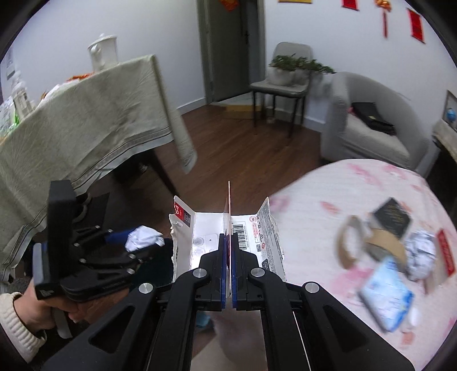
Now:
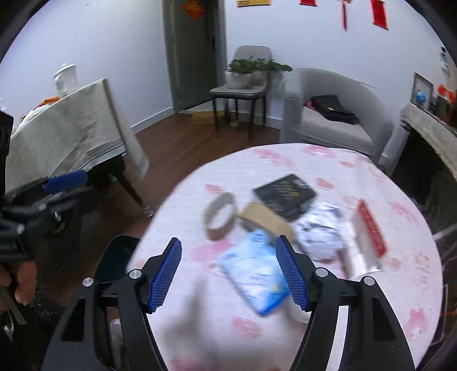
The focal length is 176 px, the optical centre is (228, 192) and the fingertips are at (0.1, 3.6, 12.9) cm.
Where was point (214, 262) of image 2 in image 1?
[350, 292]
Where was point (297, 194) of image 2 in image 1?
[402, 220]
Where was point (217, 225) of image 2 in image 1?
[354, 253]
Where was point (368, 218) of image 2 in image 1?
[445, 245]
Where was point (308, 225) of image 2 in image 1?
[416, 251]
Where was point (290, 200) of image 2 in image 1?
[399, 226]
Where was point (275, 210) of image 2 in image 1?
[395, 236]
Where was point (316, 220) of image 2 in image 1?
[422, 247]
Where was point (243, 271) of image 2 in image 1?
[384, 297]
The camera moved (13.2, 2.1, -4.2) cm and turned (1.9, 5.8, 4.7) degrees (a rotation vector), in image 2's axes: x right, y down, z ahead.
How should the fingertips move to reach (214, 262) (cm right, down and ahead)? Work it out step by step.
Match in image 1: (350, 292)
Lens distortion: too large to triangulate
Depth ≈ 17.3 cm
Right of the camera ≈ -1.4 cm
Down from the camera ≈ 7.3 cm
From the fingertips = (right, down, depth) - fingertips = (-1.4, 7.3, 17.3) - (0.1, 3.6, 12.9) = (-1.5, 3.7, 4.4) cm
Would the fingertips close on that exact spot? no
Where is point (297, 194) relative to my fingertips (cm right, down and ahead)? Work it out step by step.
Match in image 1: (402, 220)
Lens distortion: too large to triangulate
Depth ≈ 20.8 cm
Right of the camera ≈ 8.6 cm
Down from the camera ≈ 0.3 cm
From the fingertips = (right, down, depth) - fingertips = (8.6, 0.3, 20.8) - (0.1, 3.6, 12.9) = (8.5, -3.3, 7.9) cm
Would the fingertips close on that exact spot? no
